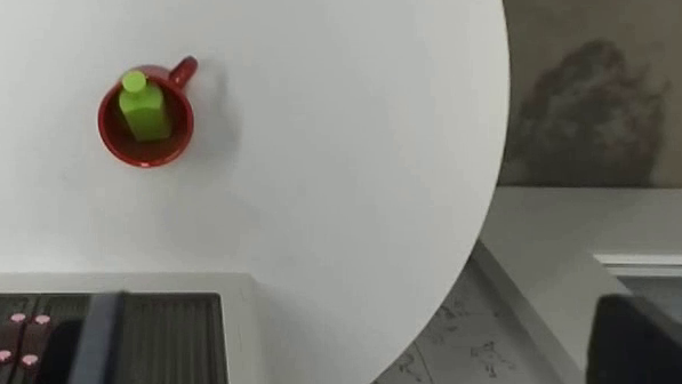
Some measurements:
How far from the camera would you say the round red mug at pixel (151, 154) is? About 0.841 m
Would the spot at (87, 23) be more than 1 m from the camera in this shot? Return a boolean. False
Range to the spot at (26, 71)? About 0.835 m
Please compute the straight-line distance between the spot at (151, 31) and the spot at (390, 319). About 0.430 m
From this vantage point, how far off is the spot at (390, 319)? About 1.001 m
How far does the camera sit from the spot at (205, 199)? About 0.913 m
For this image, determine the depth of the spot at (419, 38). About 0.884 m
At what distance from the camera does the spot at (13, 206) appear? About 0.882 m
